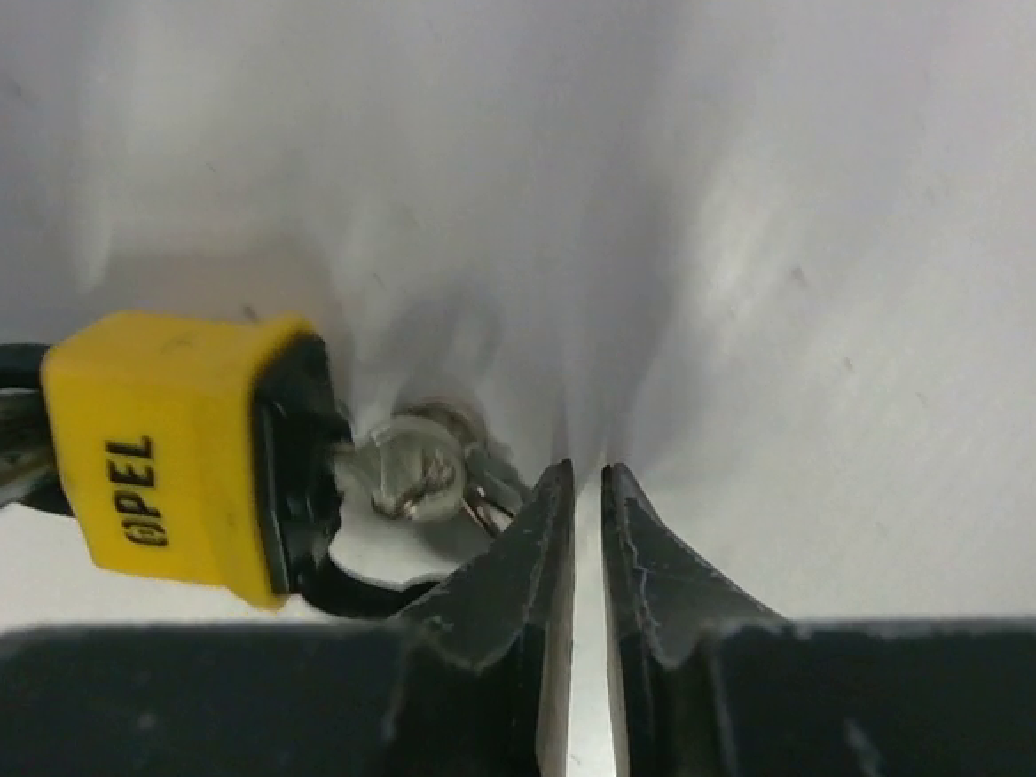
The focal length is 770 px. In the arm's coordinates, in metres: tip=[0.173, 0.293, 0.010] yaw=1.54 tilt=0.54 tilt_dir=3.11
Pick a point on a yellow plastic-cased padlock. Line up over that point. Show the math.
Yellow plastic-cased padlock: pixel (197, 424)
Where the gripper would land: (591, 466)
Offset right in the picture ≈ -0.062 m
Offset up in the picture ≈ 0.020 m
Picture right, in the arm's axes = (cos(yaw), sin(yaw)) = (cos(1.54), sin(1.54)) = (0.031, 1.000)
Picture up, in the arm's axes = (-sin(yaw), cos(yaw)) = (-1.000, 0.031)
Move = offset right × picture right + offset up × picture up = -0.062 × (0.031, 1.000) + 0.020 × (-1.000, 0.031) = (-0.022, -0.061) m
New position = tip + move = (0.173, 0.293) + (-0.022, -0.061) = (0.151, 0.232) m
Length of the move = √((-0.022)² + (-0.061)²) = 0.065 m
Lined up already (within 0.02 m)? 0.065 ≥ 0.02, so no
